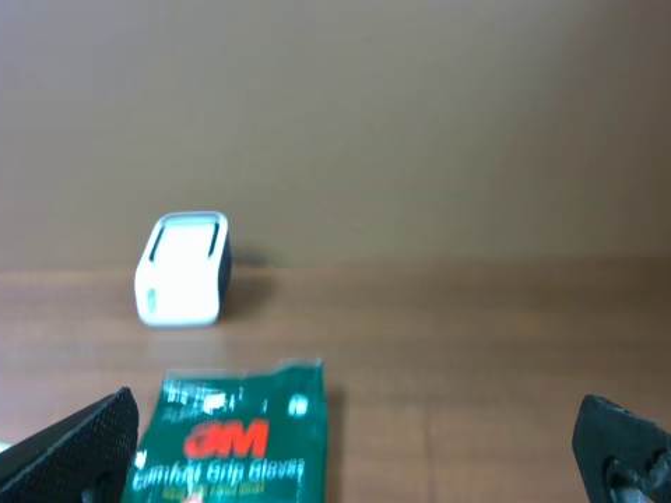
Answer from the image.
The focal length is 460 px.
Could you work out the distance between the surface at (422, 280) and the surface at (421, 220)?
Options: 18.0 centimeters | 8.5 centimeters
8.5 centimeters
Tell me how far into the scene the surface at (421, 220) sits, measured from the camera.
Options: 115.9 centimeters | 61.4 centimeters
61.4 centimeters
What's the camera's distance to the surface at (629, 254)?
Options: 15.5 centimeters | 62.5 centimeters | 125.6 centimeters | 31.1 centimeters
62.5 centimeters
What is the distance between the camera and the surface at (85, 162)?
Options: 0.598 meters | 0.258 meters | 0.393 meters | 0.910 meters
0.598 meters
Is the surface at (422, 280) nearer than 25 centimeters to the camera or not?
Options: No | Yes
No
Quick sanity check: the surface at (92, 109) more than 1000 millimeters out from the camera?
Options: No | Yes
No
